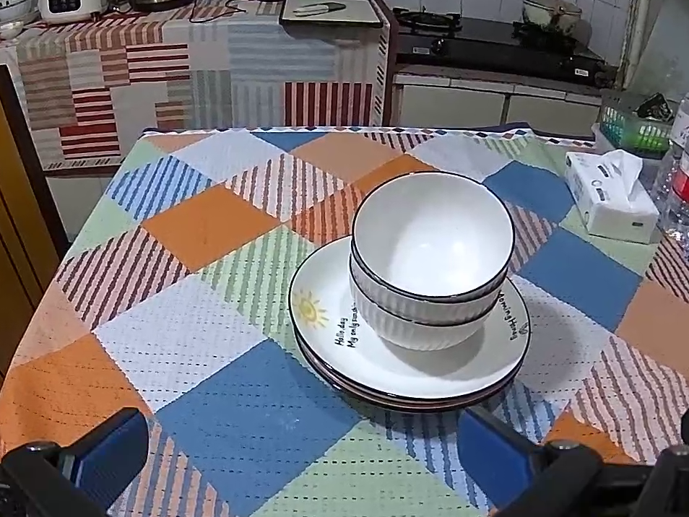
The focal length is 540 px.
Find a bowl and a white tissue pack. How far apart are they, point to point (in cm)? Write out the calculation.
Bowl: pixel (432, 238), depth ≈ 40.4 cm
White tissue pack: pixel (613, 202), depth ≈ 56.5 cm
Gap in the image plane ≈ 28.5 cm
Depth gap = 56.5 − 40.4 = 16.1 cm
Total distance = √(gap in the image plane² + depth gap²) = √(28.5² + 16.1²) = 32.7 cm
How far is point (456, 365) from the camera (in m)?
0.420
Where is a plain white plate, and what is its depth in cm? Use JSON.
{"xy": [328, 323], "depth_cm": 45.1}
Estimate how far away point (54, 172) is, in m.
1.637
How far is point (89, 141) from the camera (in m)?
1.572
